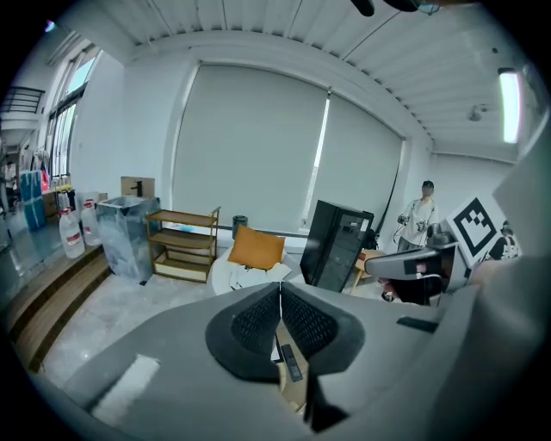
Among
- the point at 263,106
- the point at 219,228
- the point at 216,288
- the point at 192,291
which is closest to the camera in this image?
the point at 216,288

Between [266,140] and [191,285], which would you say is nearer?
[191,285]

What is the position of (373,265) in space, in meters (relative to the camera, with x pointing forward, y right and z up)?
(0.158, 0.139, -0.068)

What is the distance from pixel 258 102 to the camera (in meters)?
1.20

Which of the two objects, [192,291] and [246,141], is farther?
[246,141]

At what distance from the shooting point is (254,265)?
4.074 feet

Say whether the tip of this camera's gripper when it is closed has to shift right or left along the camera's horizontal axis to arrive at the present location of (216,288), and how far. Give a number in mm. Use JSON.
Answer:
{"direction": "left", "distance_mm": 494}

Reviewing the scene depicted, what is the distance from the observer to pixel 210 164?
1329 mm

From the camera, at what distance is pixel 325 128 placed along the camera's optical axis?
142.9 cm

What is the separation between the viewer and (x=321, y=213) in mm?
1155

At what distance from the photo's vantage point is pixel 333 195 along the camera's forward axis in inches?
68.60

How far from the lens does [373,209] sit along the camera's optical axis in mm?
2006

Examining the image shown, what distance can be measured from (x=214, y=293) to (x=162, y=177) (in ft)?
4.26

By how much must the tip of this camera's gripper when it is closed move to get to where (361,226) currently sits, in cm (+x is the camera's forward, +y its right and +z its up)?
(87.1, 69.3, -1.0)

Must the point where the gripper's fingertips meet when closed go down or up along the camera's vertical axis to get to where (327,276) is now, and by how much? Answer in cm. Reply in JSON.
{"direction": "down", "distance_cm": 46.8}

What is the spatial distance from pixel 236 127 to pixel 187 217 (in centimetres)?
111.2

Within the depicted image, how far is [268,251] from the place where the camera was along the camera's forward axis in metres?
1.32

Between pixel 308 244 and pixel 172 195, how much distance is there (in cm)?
170.9

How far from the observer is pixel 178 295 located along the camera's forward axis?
3.151 ft

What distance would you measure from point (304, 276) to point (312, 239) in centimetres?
40.8

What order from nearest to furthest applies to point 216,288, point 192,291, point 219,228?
point 216,288
point 192,291
point 219,228

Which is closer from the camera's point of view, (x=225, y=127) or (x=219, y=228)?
(x=225, y=127)

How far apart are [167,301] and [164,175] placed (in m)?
1.28

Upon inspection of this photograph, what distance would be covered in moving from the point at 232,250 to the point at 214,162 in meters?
1.00

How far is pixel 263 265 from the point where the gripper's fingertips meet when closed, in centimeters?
123.2

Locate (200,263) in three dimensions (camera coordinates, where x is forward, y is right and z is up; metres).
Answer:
(1.394, -0.934, -0.551)

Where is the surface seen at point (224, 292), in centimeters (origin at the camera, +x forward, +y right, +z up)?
(91.9, -42.6, -59.3)
